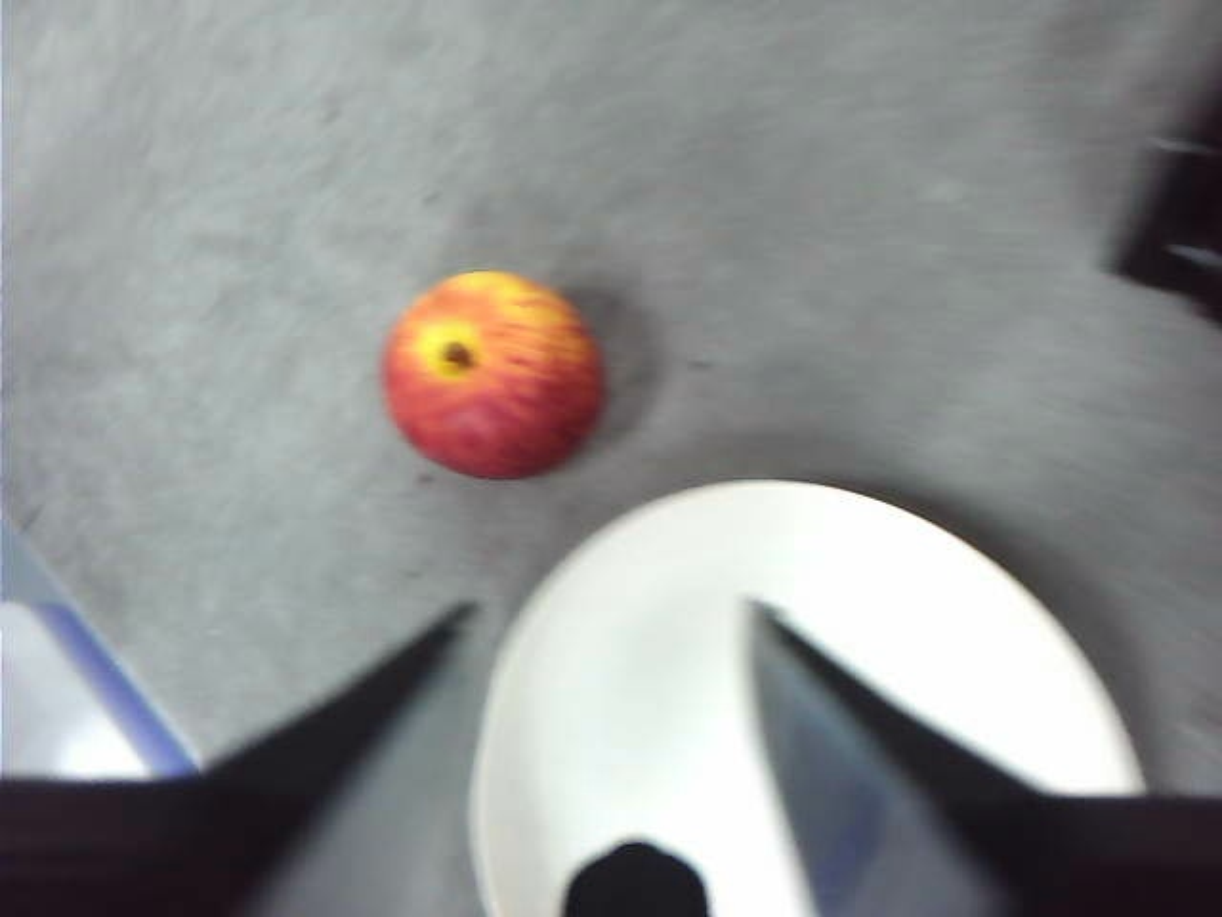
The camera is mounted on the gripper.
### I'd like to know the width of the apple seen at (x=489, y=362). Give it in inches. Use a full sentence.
The width of the apple seen at (x=489, y=362) is 2.9 inches.

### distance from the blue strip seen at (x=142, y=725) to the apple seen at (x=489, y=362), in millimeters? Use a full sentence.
Between the blue strip seen at (x=142, y=725) and the apple seen at (x=489, y=362), the distance is 237 millimeters.

